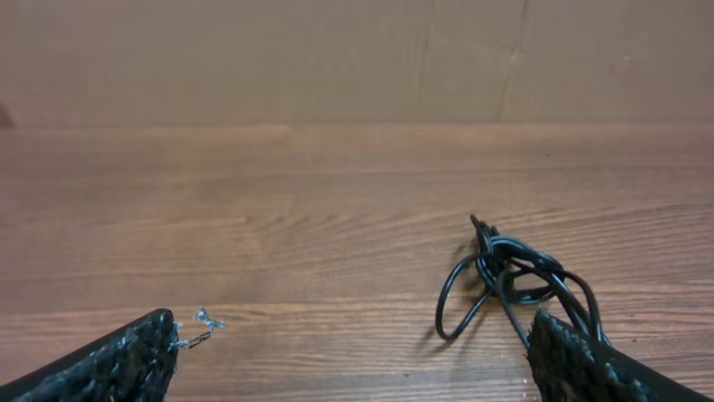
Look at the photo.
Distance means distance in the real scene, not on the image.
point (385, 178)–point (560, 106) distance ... 38.8 cm
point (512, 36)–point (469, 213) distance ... 33.2 cm
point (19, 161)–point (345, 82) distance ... 48.4 cm
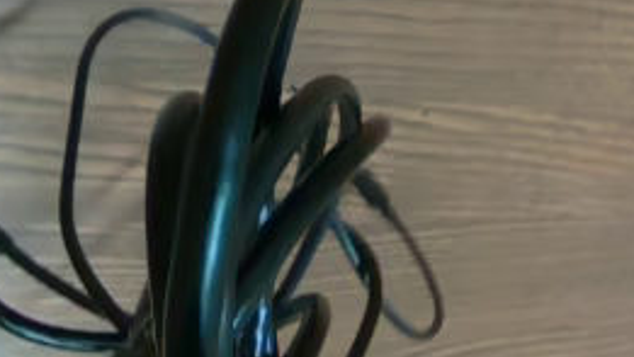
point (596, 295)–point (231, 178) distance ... 59.5 cm
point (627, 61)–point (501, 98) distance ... 11.8 cm
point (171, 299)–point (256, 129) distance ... 3.1 cm
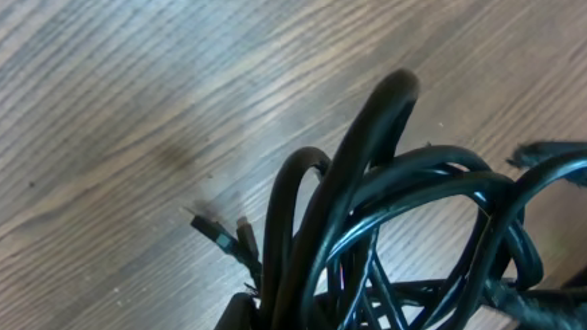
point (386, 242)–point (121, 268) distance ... 21.3 cm
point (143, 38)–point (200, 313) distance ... 20.9 cm
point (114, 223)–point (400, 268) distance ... 23.9 cm
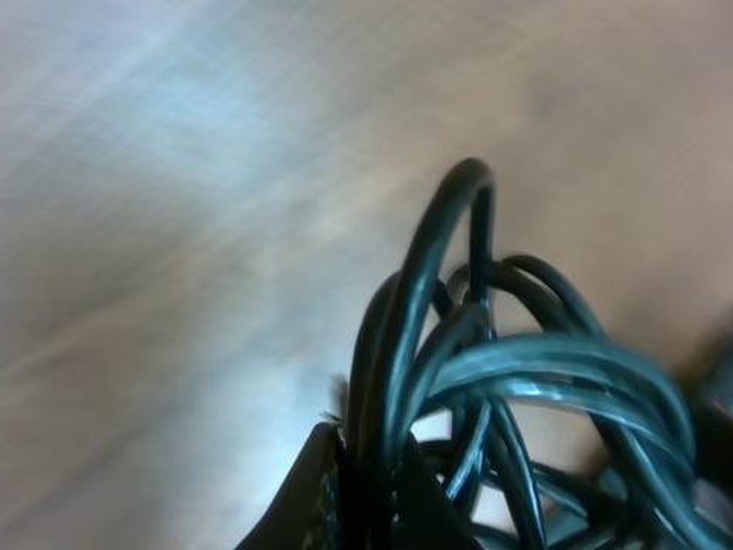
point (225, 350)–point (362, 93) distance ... 19.2 cm
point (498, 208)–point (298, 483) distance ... 33.9 cm
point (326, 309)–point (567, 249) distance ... 20.9 cm
